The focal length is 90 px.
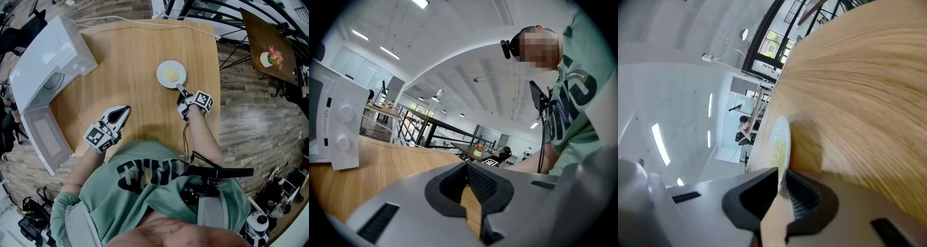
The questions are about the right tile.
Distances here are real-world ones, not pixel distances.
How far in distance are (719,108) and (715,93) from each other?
909 millimetres

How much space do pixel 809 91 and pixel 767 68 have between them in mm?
750

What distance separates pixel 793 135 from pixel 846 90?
97mm

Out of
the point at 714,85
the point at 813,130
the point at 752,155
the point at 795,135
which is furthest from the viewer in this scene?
the point at 714,85

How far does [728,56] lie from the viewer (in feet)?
15.35

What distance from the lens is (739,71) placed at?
458.1 centimetres

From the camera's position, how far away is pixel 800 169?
102mm

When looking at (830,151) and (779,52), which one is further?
(779,52)

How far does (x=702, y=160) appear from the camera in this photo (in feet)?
15.00

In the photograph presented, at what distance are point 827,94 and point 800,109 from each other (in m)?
0.06

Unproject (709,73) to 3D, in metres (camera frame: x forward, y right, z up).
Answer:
(3.810, -3.218, 2.516)

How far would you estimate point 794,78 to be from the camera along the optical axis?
0.21 m

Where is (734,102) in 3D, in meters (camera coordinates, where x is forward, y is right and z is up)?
(5.146, -2.272, 1.282)

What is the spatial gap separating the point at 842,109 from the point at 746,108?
18.466 feet

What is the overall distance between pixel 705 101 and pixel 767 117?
5.78 m

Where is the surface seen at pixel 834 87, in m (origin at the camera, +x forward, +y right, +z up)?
(0.084, 0.070, 0.042)

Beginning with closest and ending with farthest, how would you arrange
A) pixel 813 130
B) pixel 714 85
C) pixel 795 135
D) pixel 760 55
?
pixel 813 130 < pixel 795 135 < pixel 760 55 < pixel 714 85

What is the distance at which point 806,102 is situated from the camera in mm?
134

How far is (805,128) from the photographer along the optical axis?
0.12m

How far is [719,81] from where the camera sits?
4.48 metres

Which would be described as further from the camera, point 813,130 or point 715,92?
point 715,92

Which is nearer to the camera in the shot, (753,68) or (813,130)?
(813,130)

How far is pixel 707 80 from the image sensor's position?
12.900ft
